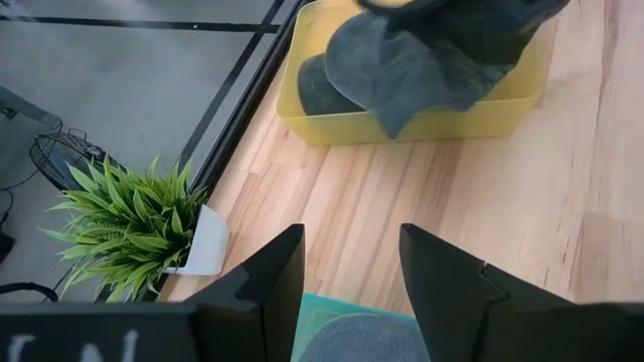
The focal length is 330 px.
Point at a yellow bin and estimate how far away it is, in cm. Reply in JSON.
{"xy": [345, 129], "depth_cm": 36.3}
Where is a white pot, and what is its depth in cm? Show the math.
Position in the image: (206, 254)
Edges: (191, 275), (223, 218)
Apparent size = sqrt((223 - 191)^2 + (275 - 218)^2) = 65 px
Real size ≈ 6.8 cm
Depth = focal length * real size / apparent size = 330 * 6.8 / 65 = 34.5 cm
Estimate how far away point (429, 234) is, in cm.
9.3
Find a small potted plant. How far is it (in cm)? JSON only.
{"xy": [144, 231], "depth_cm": 27.3}
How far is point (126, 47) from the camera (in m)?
2.30
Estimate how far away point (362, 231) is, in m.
0.34
